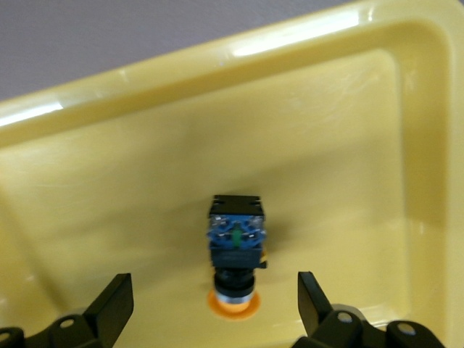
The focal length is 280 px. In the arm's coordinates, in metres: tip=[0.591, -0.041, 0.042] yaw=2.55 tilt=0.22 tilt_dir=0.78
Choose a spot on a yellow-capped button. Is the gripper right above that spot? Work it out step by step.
Yellow-capped button: pixel (235, 254)
Where the gripper would land: (217, 259)
Gap right in the image ≈ 0.012 m
Gap up in the image ≈ 0.004 m
Image right, in the arm's axes = (cos(yaw), sin(yaw)) = (cos(2.55), sin(2.55)) = (-0.830, 0.558)
Image up, in the arm's axes = (-sin(yaw), cos(yaw)) = (-0.558, -0.830)
Move = gap right × image right + gap up × image up = 0.012 × (-0.830, 0.558) + 0.004 × (-0.558, -0.830) = (-0.012, 0.003) m
Target = tip + move = (0.591, -0.041) + (-0.012, 0.003) = (0.579, -0.038) m
Distance to move = √((-0.012)² + 0.003²) = 0.012 m
Lined up (within 0.02 m)? 0.012 < 0.02, so yes
